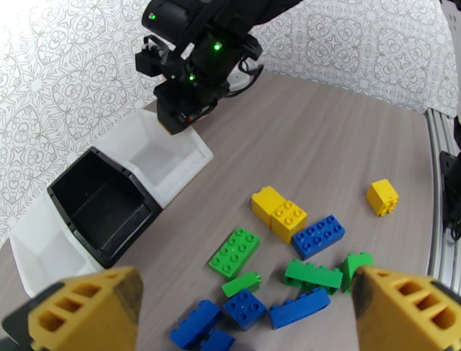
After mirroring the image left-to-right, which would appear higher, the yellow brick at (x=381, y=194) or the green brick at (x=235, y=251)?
the yellow brick
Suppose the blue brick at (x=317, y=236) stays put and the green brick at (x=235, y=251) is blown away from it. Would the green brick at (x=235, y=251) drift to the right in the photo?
no
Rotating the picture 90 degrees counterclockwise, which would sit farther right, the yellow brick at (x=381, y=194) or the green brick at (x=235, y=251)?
the green brick
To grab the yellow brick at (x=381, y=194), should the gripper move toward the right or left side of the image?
right
